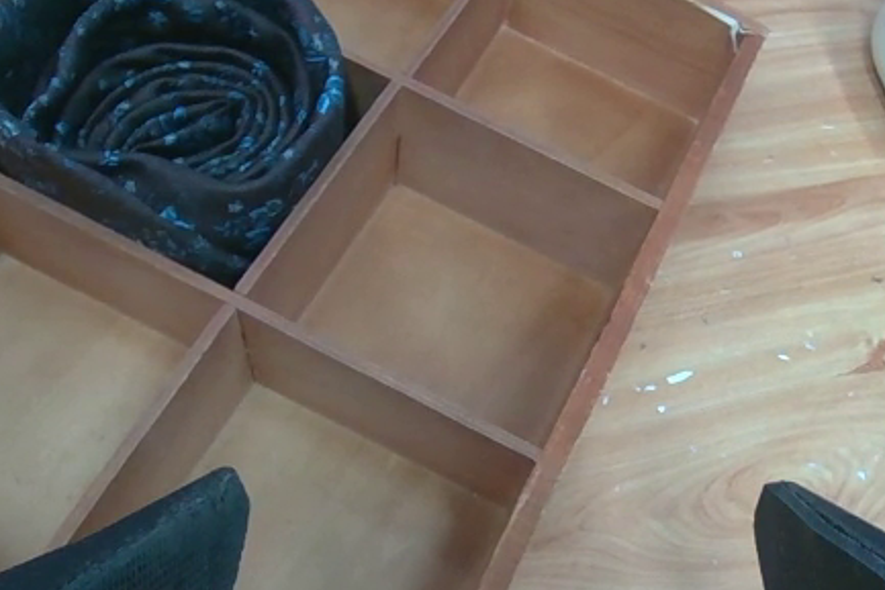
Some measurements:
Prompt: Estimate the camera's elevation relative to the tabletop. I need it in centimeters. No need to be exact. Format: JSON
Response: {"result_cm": 25}

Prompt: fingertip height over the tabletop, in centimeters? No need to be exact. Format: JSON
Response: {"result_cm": 11}

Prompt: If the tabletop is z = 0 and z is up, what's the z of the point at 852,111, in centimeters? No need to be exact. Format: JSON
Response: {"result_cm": 0}

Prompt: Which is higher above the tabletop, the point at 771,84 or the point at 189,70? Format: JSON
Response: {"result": "point at 189,70"}

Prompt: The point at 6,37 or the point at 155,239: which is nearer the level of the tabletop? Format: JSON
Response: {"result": "point at 155,239"}

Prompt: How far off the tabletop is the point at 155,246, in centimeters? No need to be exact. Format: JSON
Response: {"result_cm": 5}

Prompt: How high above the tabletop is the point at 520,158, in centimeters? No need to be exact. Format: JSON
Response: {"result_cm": 4}

